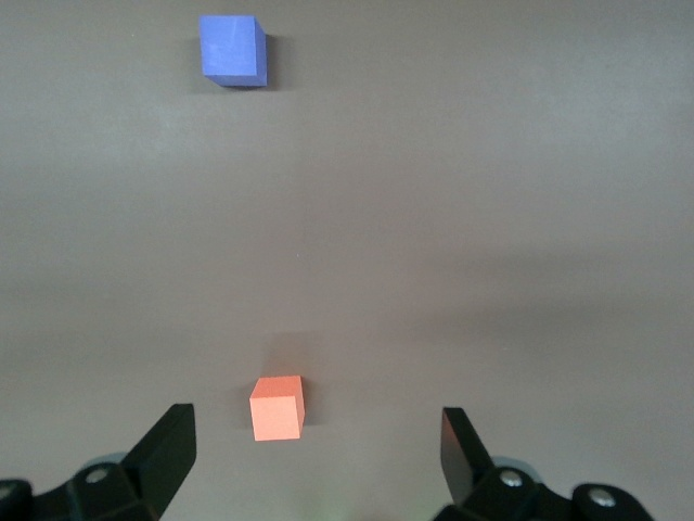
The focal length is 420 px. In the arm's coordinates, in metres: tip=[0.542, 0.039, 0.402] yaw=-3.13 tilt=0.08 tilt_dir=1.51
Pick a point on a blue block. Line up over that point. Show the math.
Blue block: pixel (232, 40)
Where the gripper would land: (340, 248)
Error right in the image ≈ -0.112 m
Error up in the image ≈ 0.240 m
Image right, in the arm's axes = (cos(yaw), sin(yaw)) = (cos(-3.13), sin(-3.13)) = (-1.000, -0.012)
Image up, in the arm's axes = (-sin(yaw), cos(yaw)) = (0.012, -1.000)
Move = error right × image right + error up × image up = -0.112 × (-1.000, -0.012) + 0.240 × (0.012, -1.000) = (0.115, -0.239) m
Goal = tip + move = (0.542, 0.039) + (0.115, -0.239) = (0.657, -0.200) m
Distance to move = √(0.115² + (-0.239)²) = 0.265 m
Lined up before moving (within 0.02 m)? 0.265 ≥ 0.02, so no
